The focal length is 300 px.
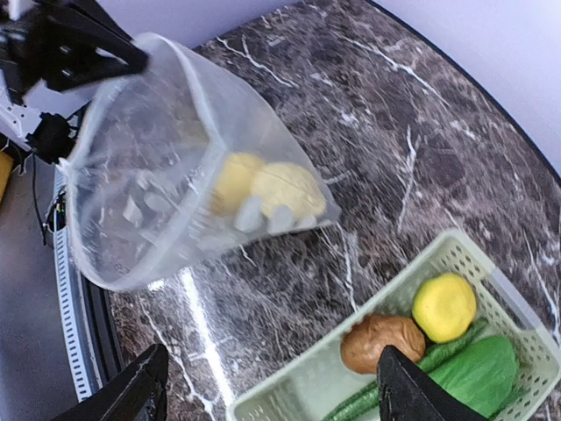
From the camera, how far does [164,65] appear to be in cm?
18.6

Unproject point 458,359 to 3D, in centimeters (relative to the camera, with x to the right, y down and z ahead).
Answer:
(18.8, 14.9, 23.8)

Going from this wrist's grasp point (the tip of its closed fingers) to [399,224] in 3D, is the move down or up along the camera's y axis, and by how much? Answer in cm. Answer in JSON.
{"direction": "up", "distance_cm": 3.5}

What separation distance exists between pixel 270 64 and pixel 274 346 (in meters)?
0.483

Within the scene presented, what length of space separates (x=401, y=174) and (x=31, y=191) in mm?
806

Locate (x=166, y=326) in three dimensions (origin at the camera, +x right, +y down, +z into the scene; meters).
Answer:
(-0.145, 0.159, 0.376)

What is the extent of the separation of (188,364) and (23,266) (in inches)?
18.41

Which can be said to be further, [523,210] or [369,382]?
[523,210]

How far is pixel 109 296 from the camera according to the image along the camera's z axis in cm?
41.7

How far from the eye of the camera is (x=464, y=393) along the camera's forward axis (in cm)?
20.4

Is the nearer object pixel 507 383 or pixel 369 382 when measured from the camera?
pixel 507 383

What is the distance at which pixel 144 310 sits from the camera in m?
0.394

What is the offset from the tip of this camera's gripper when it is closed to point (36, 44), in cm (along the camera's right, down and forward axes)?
(-15.5, -16.1, 3.9)

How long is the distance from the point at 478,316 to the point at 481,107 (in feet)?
1.073

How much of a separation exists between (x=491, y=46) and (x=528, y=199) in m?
0.257

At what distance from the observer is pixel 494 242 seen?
313 mm

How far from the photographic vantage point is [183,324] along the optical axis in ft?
1.223

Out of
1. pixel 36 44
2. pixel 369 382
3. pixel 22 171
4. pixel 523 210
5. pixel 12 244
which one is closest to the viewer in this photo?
pixel 36 44

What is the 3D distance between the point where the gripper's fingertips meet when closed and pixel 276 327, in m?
0.267

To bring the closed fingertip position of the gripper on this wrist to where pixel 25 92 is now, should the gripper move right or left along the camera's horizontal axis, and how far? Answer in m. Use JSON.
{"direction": "left", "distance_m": 0.180}

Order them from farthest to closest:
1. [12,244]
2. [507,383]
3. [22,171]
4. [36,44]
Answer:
1. [22,171]
2. [12,244]
3. [507,383]
4. [36,44]

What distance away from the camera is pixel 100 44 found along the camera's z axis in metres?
0.159

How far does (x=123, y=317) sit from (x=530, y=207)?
2.021ft

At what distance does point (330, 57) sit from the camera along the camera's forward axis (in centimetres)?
50.2

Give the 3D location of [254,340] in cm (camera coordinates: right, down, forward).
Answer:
(-2.2, 15.8, 34.4)

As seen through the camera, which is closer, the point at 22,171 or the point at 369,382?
the point at 369,382

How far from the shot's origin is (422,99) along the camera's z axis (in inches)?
16.55
